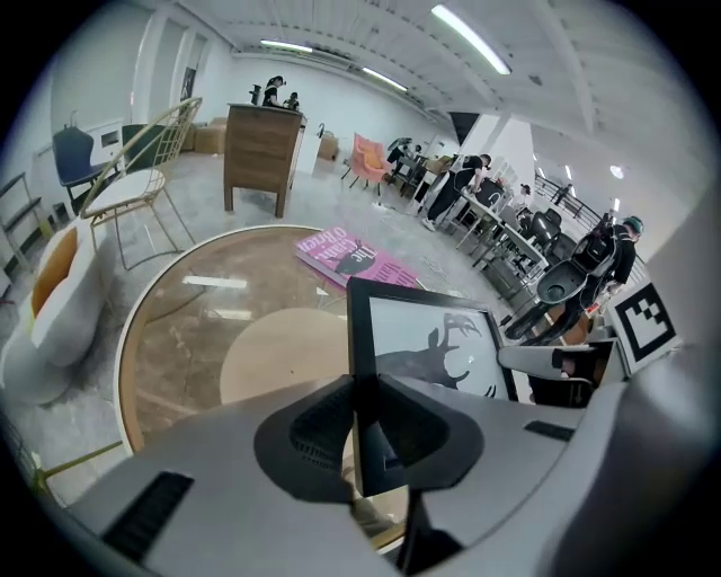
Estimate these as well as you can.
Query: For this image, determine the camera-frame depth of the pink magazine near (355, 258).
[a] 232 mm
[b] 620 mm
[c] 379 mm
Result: [c]
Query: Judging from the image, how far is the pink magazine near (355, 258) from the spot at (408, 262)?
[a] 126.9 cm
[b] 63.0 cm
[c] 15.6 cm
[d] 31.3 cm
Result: [a]
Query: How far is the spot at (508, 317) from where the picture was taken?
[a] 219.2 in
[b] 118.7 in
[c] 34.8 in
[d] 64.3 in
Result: [d]
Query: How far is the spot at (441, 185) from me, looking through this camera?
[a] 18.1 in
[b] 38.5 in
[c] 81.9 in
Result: [c]
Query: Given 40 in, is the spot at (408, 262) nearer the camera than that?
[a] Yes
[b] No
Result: [b]
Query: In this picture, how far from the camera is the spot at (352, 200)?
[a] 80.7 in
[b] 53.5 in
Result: [a]
